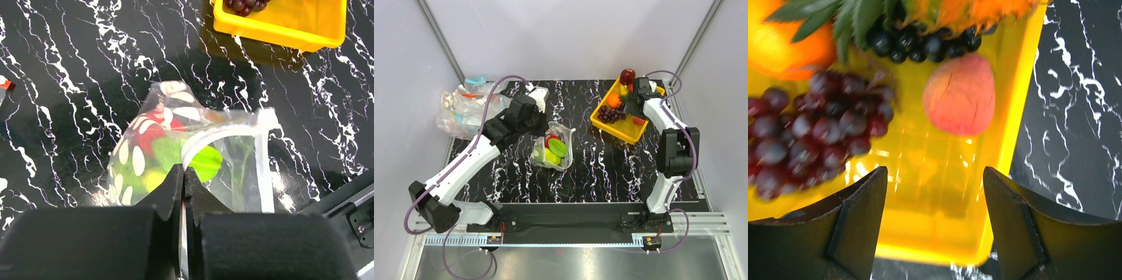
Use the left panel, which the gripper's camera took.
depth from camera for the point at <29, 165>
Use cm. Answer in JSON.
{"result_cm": 36}
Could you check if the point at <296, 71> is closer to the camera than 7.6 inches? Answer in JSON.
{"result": false}
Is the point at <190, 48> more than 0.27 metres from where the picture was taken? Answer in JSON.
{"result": true}
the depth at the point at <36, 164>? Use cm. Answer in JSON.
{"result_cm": 36}
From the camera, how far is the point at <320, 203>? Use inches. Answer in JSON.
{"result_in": 18}
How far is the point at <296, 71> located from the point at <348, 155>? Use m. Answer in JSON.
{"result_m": 0.20}
